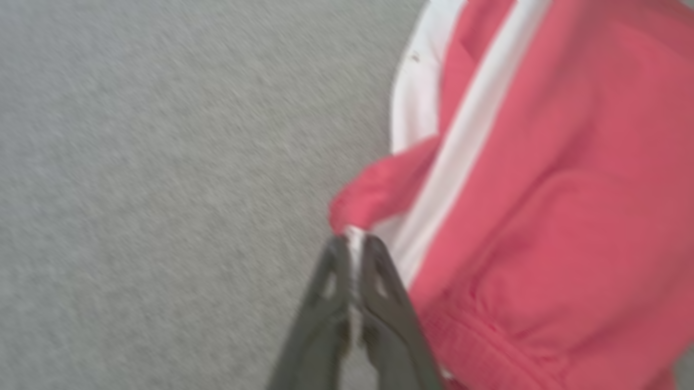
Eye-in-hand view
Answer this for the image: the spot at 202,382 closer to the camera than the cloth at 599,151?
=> yes
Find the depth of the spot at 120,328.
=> 12.3 cm
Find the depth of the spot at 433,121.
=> 16.8 cm
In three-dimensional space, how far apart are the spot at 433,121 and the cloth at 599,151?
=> 6.6 cm
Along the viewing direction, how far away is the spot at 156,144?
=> 16.0 cm
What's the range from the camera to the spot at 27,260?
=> 13.0 cm
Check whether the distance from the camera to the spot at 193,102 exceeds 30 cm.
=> no
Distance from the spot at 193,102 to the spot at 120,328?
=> 9.9 cm
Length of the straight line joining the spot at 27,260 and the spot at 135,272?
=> 3.6 cm
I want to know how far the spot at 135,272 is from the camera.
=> 13.3 cm
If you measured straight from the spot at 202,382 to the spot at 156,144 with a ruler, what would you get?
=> 9.5 cm
